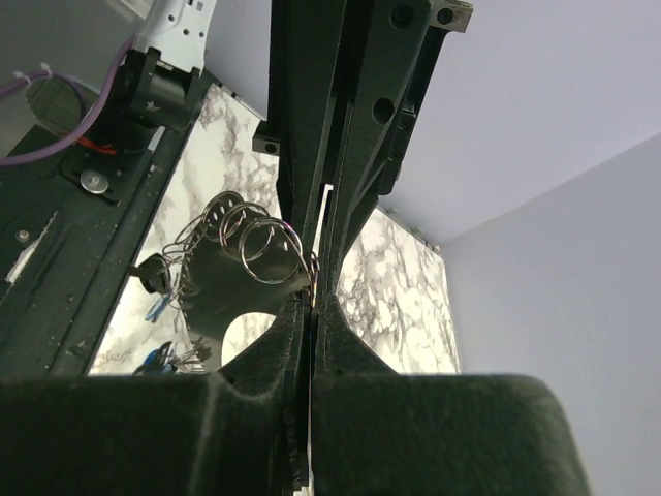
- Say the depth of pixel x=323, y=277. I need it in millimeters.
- 155 millimeters
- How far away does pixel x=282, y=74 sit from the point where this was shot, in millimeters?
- 163 millimeters
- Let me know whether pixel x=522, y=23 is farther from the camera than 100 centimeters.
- no
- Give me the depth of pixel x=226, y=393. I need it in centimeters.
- 3.9 centimeters
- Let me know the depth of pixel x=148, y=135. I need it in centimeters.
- 50.0 centimeters
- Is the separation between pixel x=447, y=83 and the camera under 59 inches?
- yes
